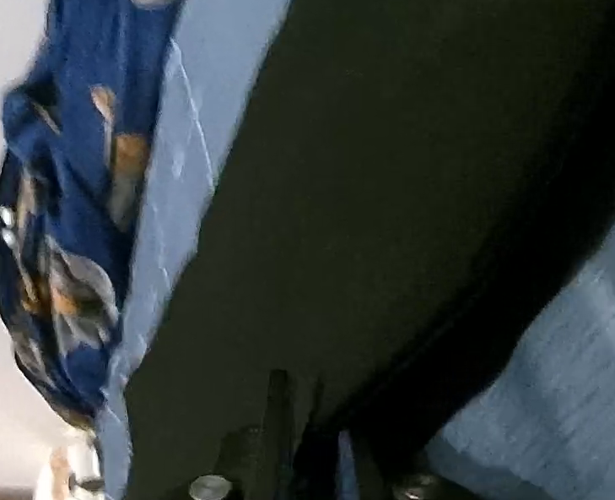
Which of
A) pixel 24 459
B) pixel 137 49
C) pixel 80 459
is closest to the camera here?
pixel 137 49

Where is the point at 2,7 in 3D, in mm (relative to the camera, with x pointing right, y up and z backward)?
(-353, 280, -476)

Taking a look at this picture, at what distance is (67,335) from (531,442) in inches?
24.04

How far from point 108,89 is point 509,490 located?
45.5 cm

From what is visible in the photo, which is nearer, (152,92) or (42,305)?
(152,92)

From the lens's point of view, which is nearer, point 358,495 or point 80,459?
point 358,495

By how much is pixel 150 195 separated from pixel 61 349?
305 mm

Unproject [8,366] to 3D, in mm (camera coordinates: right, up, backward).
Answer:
(-578, -225, -866)

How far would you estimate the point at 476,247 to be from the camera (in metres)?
0.086

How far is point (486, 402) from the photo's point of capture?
0.318 feet

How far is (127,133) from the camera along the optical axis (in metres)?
0.453

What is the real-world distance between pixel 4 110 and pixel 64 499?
0.750 meters

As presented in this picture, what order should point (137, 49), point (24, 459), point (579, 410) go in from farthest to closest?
point (24, 459)
point (137, 49)
point (579, 410)

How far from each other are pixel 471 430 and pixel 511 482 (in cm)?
1.5

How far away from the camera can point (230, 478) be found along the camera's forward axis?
3.28 inches

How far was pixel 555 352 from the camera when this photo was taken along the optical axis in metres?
0.083

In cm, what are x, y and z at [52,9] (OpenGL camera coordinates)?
(-26.8, 25.2, -45.6)

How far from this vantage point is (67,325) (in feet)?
1.901

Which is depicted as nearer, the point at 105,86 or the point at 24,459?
the point at 105,86

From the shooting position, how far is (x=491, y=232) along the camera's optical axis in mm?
83

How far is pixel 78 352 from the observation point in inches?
23.43

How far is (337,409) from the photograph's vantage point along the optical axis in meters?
0.107
